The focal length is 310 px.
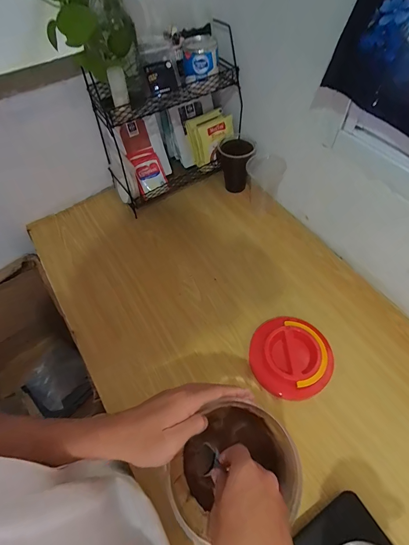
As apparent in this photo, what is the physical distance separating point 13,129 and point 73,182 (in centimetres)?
18.1

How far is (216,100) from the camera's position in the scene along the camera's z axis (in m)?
0.739

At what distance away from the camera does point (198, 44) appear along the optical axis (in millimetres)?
621

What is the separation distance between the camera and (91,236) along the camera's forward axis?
2.448 ft

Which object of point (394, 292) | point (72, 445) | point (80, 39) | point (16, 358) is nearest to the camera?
point (72, 445)

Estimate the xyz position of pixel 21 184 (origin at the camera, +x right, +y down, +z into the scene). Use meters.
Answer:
(-0.389, -0.187, 0.660)

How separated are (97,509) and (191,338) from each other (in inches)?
11.97

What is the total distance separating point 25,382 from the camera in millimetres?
992

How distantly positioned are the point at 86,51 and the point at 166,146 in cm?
30.1

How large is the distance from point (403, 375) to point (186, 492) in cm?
42.4

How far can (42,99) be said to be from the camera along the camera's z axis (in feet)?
1.899

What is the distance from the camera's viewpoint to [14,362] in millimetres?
1037

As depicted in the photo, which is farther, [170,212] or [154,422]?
[170,212]

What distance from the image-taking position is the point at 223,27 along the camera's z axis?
2.029 ft

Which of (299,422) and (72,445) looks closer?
(72,445)

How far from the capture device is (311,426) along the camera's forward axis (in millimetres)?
500

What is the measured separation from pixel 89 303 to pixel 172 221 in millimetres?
265

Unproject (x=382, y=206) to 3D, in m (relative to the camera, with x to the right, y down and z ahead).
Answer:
(0.304, -0.112, 0.533)

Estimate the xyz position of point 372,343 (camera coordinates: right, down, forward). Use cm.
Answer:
(31.9, 13.5, 59.0)

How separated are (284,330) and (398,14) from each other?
460mm

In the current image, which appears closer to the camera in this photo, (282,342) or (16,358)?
(282,342)

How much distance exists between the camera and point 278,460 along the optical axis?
43.7cm

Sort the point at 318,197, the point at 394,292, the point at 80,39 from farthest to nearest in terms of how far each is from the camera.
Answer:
the point at 318,197
the point at 394,292
the point at 80,39
